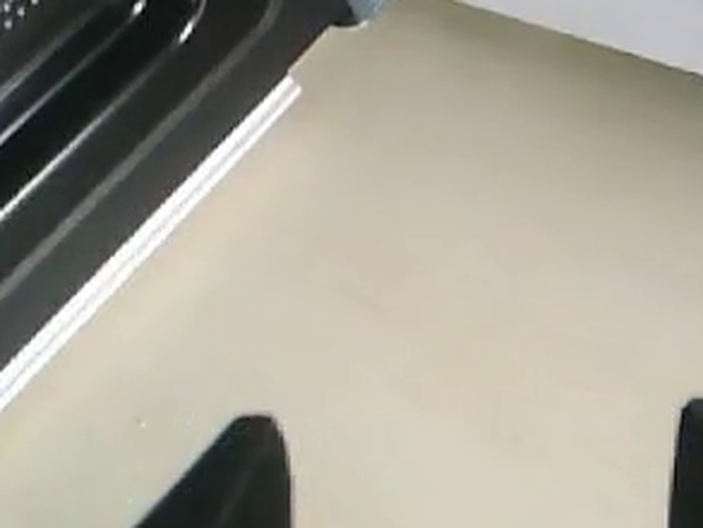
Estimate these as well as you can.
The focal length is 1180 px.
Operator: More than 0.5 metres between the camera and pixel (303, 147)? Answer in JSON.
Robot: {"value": false}
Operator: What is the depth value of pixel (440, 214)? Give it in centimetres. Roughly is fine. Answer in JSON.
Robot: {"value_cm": 31}
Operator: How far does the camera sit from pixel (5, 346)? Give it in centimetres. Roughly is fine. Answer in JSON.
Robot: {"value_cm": 31}
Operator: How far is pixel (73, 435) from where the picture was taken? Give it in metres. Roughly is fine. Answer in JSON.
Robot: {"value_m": 0.30}
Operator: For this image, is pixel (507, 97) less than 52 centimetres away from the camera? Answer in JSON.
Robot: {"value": true}
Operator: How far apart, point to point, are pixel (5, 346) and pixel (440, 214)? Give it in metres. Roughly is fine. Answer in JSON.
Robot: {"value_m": 0.11}
